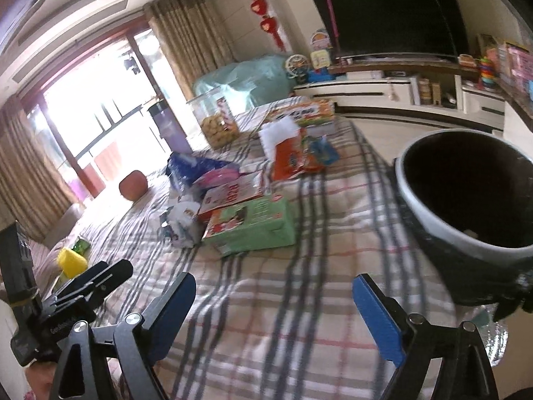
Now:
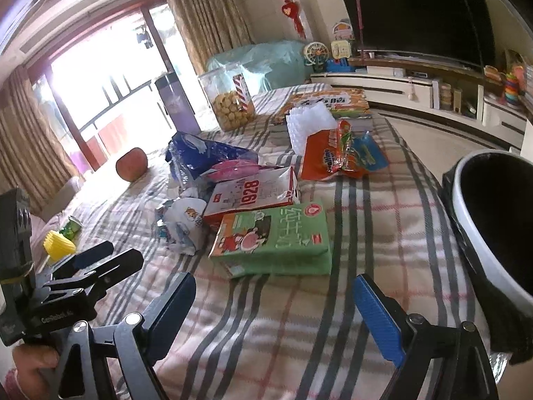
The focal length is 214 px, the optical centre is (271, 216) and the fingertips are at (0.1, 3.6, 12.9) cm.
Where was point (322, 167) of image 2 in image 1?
[289, 168]
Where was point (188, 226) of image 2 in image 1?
[187, 223]
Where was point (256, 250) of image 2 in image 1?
[235, 228]
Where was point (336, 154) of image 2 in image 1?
[298, 156]
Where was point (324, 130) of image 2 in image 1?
[289, 138]
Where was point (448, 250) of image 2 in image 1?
[387, 213]
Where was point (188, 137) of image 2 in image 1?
[182, 156]
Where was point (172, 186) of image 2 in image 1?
[172, 197]
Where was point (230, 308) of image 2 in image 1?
[221, 280]
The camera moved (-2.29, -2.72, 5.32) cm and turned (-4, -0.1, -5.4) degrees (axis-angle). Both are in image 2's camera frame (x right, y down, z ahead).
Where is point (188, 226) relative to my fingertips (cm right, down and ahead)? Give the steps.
In image 1: (187, 223)
Lens distortion: small
Corrected for the turn = (187, 223) rotated by (4, 0.1, 5.4) degrees = (188, 200)
Parallax in y = 200 - 226 = -26 px
Pixels from centre = 200 - 216 = -16 px
Depth = (focal length * move down - pixels from centre * move ahead) / parallax = (214 * (-2.72) - (-16) * 5.32) / (-26) = (-582.08 - (-85.12)) / (-26) = -496.96 / (-26) = 19.1 cm
Right of the camera ~ -7.9 cm
Down from the camera ~ 1.0 cm
From the fingertips = (right, down, depth) - fingertips = (-7.9, 1.0, 19.1) - (0.1, 3.6, 12.9) = (-8.0, -2.6, 6.2) cm
Between the fingers? no
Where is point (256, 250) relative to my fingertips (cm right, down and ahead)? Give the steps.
In image 1: (235, 228)
Lens distortion: small
Corrected for the turn = (235, 228) rotated by (4, 0.1, 5.4) degrees = (235, 210)
Parallax in y = 210 - 250 = -40 px
Pixels from centre = 210 - 216 = -6 px
Depth = (focal length * move down - pixels from centre * move ahead) / parallax = (214 * (-2.72) - (-6) * 5.32) / (-40) = (-582.08 - (-31.92)) / (-40) = -550.16 / (-40) = 13.8 cm
Right of the camera = (x - centre x) * depth / focal length = (256 - 271) * 13.8 / 214 = -1.0 cm
Down from the camera = (y - centre y) * depth / focal length = (250 - 216) * 13.8 / 214 = 2.2 cm
From the fingertips = (right, down, depth) - fingertips = (-1.0, 2.2, 13.8) - (0.1, 3.6, 12.9) = (-1.1, -1.4, 0.9) cm
Between the fingers? maybe
